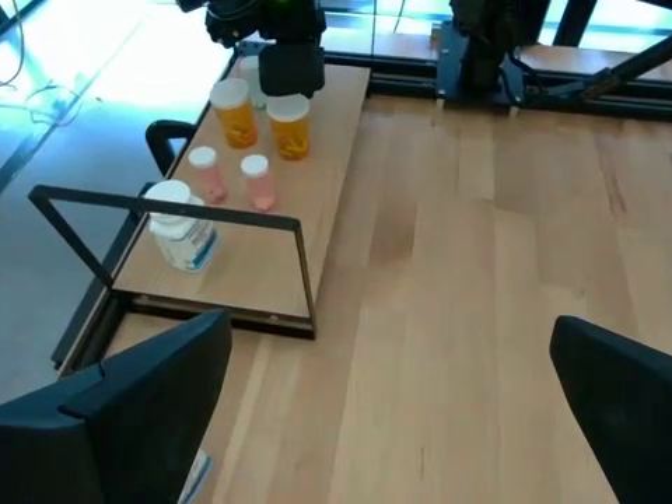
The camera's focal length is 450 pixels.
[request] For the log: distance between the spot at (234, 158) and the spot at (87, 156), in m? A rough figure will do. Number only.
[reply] 1.6
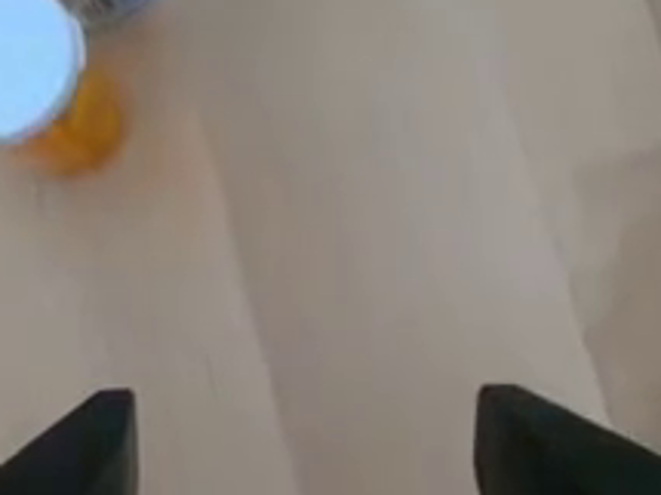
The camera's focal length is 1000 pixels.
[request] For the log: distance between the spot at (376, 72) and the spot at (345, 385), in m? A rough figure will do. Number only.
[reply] 0.1
